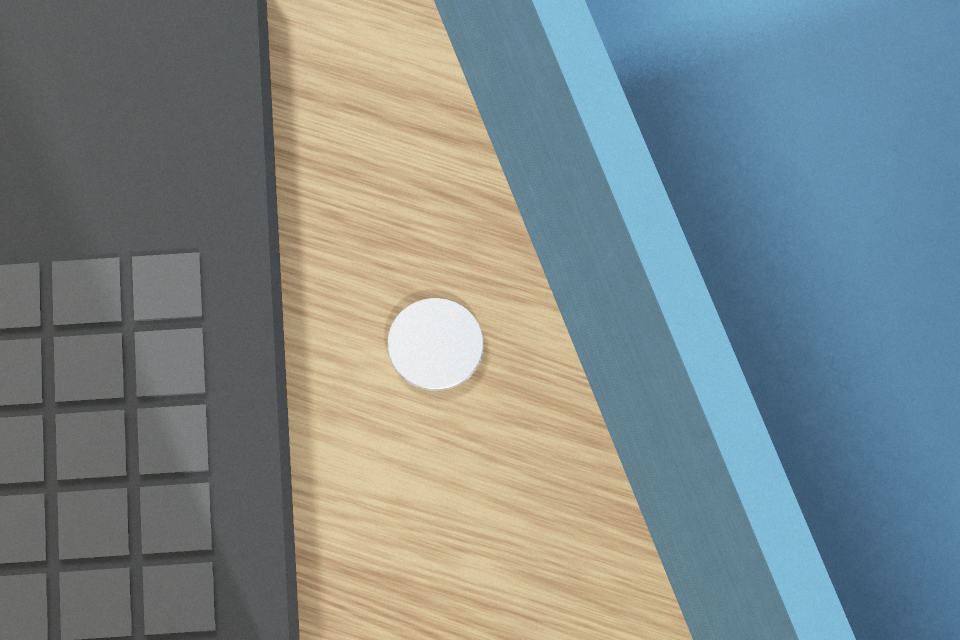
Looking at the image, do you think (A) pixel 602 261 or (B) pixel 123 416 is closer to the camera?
(A) pixel 602 261

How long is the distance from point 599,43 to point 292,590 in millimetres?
155

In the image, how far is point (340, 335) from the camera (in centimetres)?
70.4

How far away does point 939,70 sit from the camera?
72.5cm

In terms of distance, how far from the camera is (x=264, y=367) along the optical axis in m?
0.688

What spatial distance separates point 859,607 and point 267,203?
0.556 feet

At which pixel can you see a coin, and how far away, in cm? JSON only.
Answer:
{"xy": [435, 344], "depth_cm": 70.1}

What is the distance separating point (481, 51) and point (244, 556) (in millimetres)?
130

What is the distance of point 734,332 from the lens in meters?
0.702

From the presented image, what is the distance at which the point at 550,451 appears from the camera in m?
0.695

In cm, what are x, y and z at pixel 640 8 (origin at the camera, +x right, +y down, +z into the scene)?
(4.0, -7.8, 73.0)

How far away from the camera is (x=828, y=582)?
0.561 metres

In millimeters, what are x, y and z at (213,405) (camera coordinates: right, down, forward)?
(-62, 20, 685)

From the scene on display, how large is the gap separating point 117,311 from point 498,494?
100mm

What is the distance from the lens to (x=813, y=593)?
0.560 metres

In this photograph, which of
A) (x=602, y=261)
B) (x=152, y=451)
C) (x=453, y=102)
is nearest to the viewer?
(x=602, y=261)

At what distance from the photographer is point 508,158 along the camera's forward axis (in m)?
0.703

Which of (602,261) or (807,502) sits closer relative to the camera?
(602,261)
